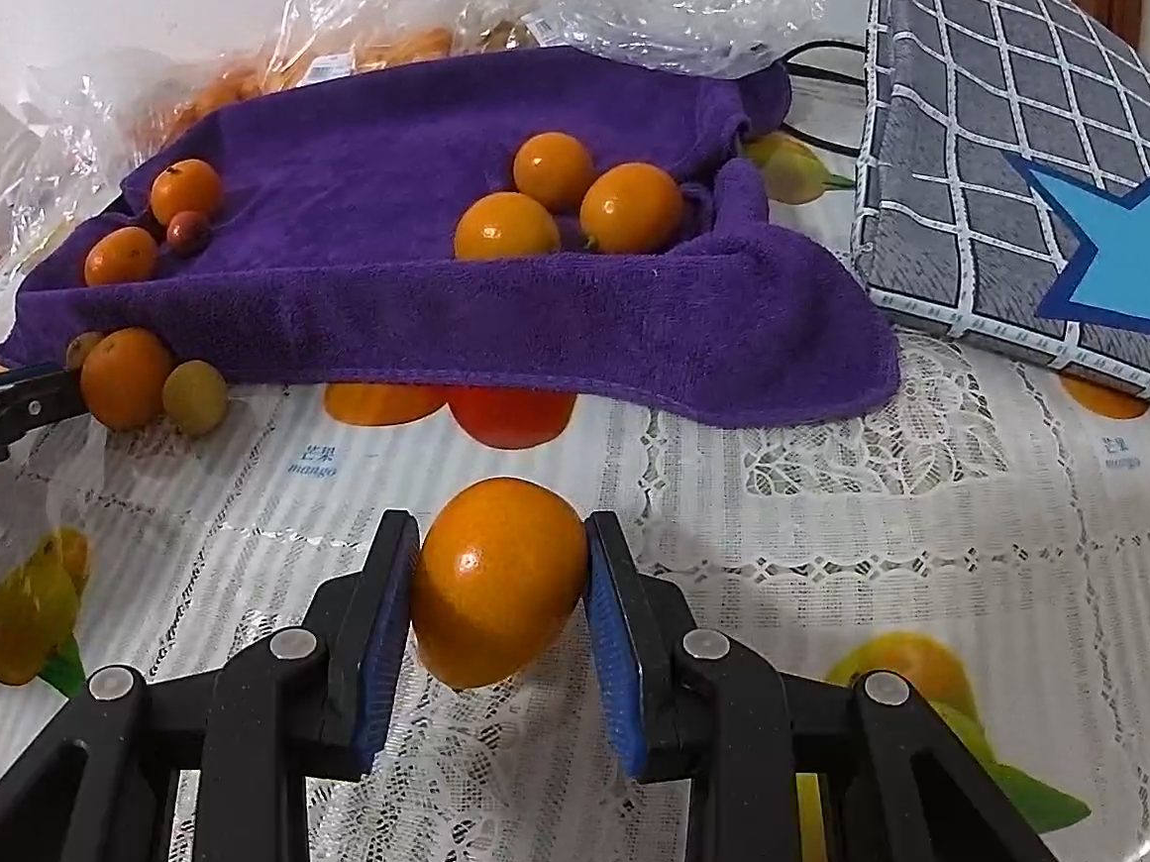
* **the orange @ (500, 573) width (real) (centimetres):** 2.9
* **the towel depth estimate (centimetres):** 17.7
